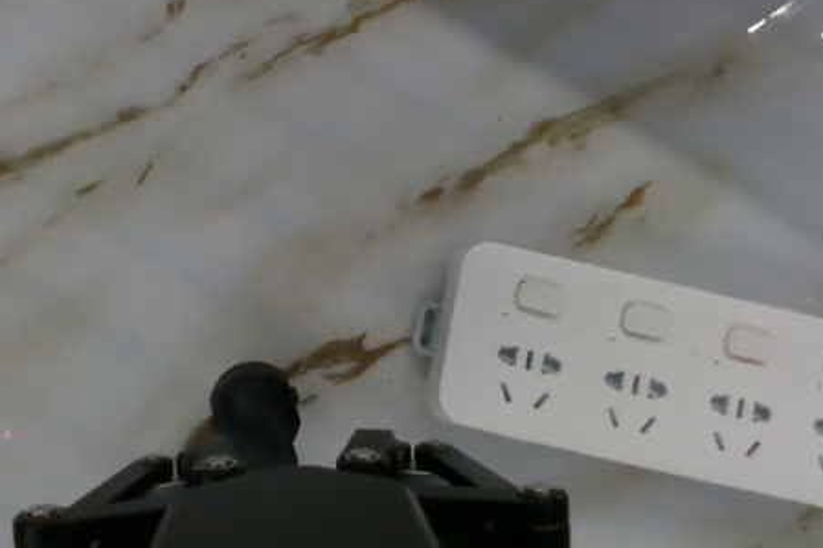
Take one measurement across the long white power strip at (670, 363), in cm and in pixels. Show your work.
Physical span ≈ 7.2 cm
Opposite edges: (647, 468), (688, 289)
Span in the image = √((688 − 647)² + (468 − 289)²) = 184 px
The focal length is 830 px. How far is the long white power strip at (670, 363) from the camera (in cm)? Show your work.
Depth = focal length × physical span ÷ span in the image = 830 × 7.2 ÷ 184 = 32.5 cm
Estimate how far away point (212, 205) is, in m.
0.356
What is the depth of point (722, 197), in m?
0.367
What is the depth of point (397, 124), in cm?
36.6
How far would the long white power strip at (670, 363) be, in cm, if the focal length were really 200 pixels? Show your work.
Depth = focal length × physical span ÷ span in the image = 200 × 7.2 ÷ 184 = 7.8 cm
